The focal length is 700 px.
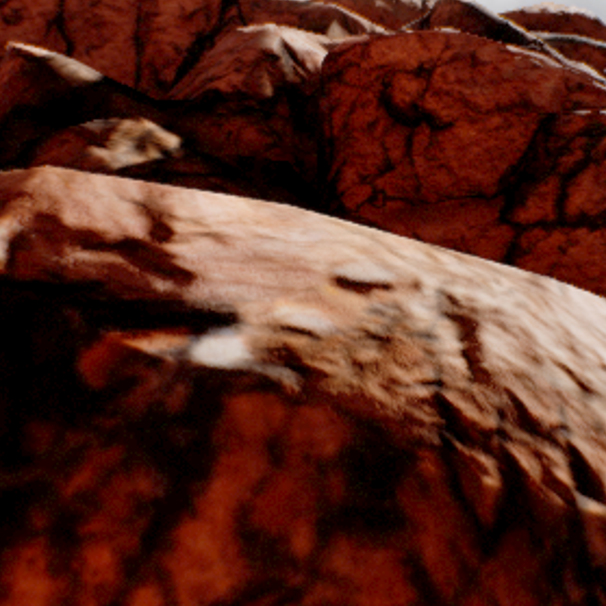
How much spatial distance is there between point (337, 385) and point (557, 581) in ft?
5.49

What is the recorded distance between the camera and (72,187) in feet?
20.0

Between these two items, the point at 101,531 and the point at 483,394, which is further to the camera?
the point at 483,394

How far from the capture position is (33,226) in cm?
547

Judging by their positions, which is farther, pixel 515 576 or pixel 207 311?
pixel 207 311

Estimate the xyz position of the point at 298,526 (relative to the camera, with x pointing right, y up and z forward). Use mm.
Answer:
(6, -1192, 4063)

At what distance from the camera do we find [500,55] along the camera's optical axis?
14178 millimetres

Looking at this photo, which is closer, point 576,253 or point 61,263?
point 61,263

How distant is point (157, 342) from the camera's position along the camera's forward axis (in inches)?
179

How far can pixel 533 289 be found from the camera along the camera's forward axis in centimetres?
686

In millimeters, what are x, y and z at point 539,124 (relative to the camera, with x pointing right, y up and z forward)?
(4915, 3684, 13541)

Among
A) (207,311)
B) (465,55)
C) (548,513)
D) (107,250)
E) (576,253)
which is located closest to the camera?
(548,513)

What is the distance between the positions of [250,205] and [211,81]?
12497 millimetres

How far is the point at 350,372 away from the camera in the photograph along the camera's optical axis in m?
4.67

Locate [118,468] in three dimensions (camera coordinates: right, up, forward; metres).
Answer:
(-1.03, -0.91, 4.36)

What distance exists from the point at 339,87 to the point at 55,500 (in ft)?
41.1

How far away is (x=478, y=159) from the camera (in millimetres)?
13914

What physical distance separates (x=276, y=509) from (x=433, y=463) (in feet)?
2.96

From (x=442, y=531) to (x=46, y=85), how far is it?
50.9 ft

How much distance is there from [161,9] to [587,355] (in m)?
23.5

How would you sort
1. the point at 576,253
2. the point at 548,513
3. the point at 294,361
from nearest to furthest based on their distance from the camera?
the point at 548,513, the point at 294,361, the point at 576,253

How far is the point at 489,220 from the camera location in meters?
13.1

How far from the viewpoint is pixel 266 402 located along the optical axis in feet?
13.9
